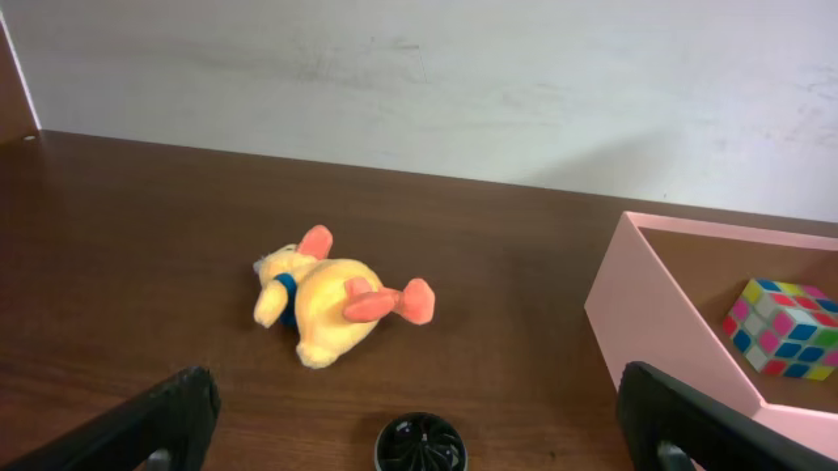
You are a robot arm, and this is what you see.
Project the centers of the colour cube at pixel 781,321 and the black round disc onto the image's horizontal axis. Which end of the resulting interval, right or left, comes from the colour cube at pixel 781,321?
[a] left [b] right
b
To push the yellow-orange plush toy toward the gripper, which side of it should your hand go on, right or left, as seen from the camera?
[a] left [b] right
a
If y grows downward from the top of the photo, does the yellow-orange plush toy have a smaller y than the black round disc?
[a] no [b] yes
b
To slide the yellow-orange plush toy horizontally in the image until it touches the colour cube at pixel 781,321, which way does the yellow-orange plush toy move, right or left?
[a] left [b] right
b
